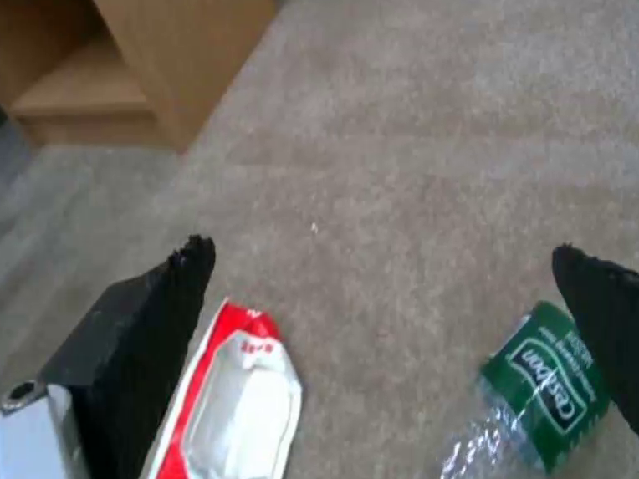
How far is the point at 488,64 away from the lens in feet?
1.572

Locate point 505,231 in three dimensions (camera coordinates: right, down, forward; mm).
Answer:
(164, -6, 346)

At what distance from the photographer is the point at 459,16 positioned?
55.7 centimetres

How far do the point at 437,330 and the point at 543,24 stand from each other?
0.352 meters

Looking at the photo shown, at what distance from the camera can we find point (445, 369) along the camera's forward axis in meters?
0.299

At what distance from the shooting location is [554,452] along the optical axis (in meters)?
0.209

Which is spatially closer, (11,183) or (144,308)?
(144,308)

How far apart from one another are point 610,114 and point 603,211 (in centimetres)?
9.9

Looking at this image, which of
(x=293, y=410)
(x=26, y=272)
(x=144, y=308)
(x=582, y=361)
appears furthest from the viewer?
(x=26, y=272)

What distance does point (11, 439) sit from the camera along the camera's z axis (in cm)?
6.5

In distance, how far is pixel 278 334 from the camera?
0.352m

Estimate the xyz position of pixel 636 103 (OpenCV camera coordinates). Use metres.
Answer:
(0.305, -0.098, 0.368)

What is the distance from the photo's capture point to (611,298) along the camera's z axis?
0.295 ft

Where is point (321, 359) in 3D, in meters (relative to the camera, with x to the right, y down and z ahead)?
(0.003, 0.076, 0.344)

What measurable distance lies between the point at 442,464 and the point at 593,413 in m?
0.094

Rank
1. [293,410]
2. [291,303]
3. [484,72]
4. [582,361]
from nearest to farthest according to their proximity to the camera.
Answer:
1. [582,361]
2. [293,410]
3. [291,303]
4. [484,72]

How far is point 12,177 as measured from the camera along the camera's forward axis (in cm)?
77.1

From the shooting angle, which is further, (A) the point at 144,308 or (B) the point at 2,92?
(B) the point at 2,92

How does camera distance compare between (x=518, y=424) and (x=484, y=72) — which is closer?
(x=518, y=424)

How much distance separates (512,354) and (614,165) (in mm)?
212

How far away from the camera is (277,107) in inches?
23.29

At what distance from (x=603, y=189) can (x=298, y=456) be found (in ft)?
0.999

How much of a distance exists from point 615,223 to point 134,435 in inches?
14.22
